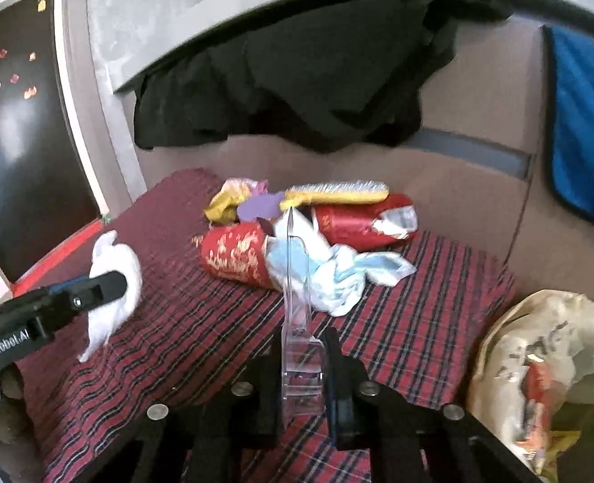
line length the plastic-lined trash bin at 509,319 to pixel 168,351 ... 312mm
pixel 81,364 → pixel 401,351 length ... 302mm
Distance (pixel 325,126, pixel 210,177) ... 314mm
camera-to-plastic-lined trash bin at 509,319 distance ... 193mm
dist pixel 123,229 to pixel 298,352 ... 449mm
lens-to-pixel 325,126 distance ... 259mm
pixel 298,352 range from camera ... 101mm
pixel 81,364 z-depth ... 196mm
